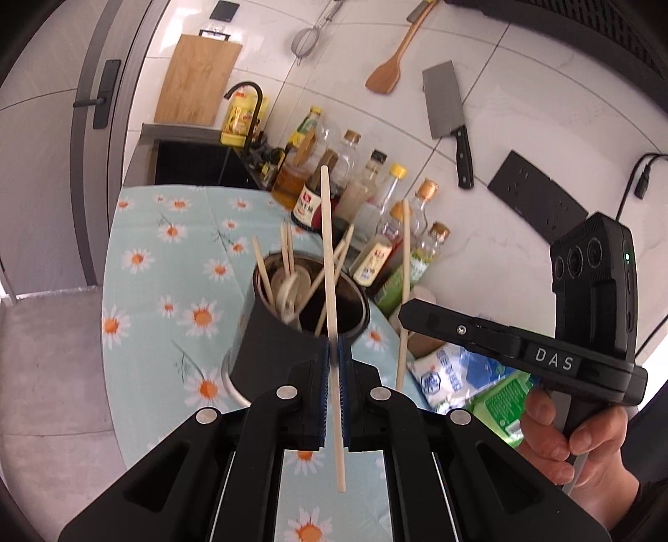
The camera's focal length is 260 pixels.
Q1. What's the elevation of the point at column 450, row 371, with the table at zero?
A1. 54mm

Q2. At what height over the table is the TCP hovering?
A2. 199mm

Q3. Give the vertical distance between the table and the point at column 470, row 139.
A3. 371mm

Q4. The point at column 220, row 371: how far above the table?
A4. 0mm

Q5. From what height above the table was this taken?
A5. 298mm

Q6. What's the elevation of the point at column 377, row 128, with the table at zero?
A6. 288mm

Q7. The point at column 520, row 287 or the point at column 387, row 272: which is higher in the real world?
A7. the point at column 520, row 287

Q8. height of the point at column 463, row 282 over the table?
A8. 145mm

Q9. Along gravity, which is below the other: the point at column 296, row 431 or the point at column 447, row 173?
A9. the point at column 296, row 431

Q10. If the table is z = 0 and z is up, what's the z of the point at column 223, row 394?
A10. 0mm

